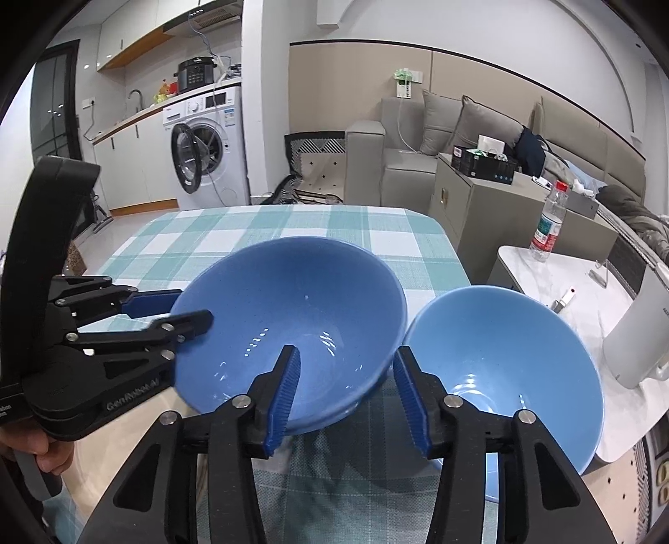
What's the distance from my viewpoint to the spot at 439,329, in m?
Approximately 0.181 metres.
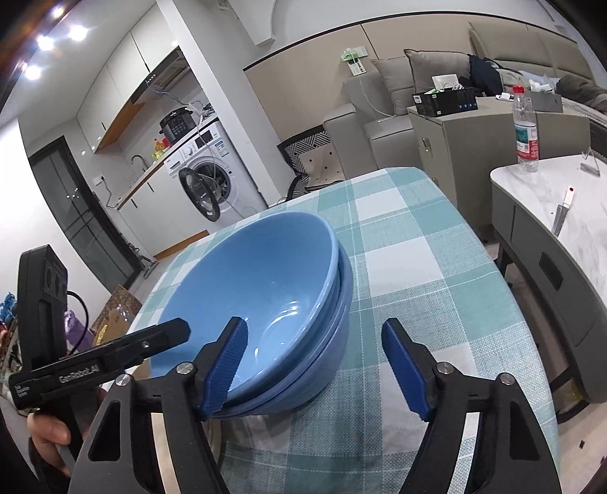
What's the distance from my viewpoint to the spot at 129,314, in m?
Approximately 1.361 metres.
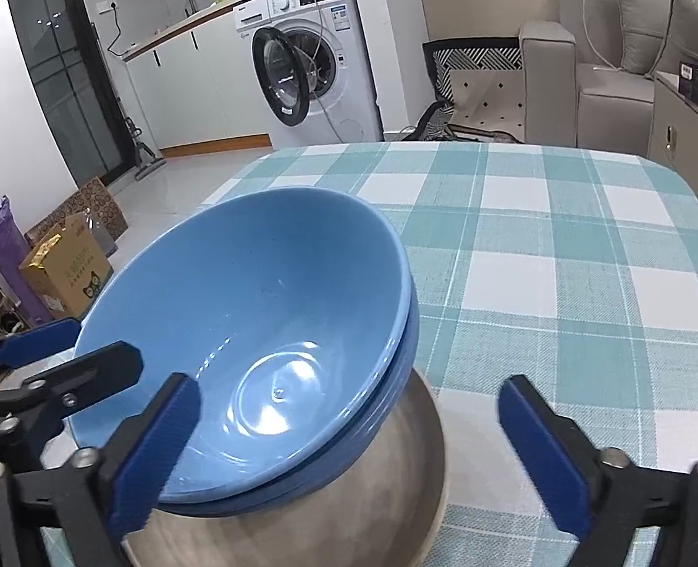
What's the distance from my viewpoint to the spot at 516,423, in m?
Approximately 0.095 metres.
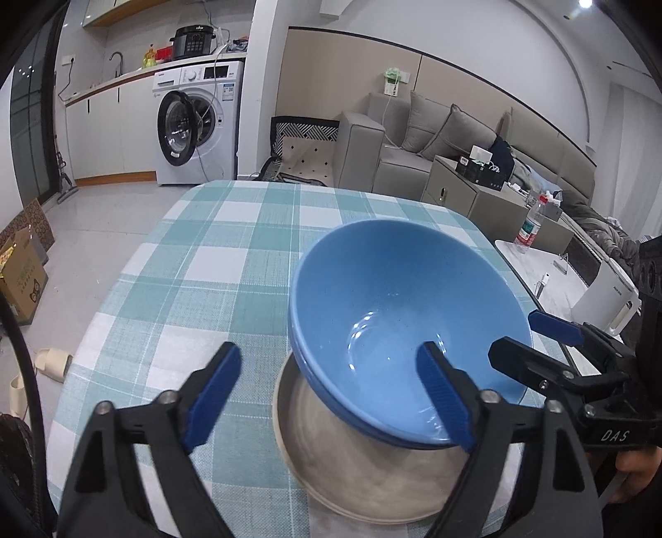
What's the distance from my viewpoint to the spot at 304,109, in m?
Approximately 1.673 metres.
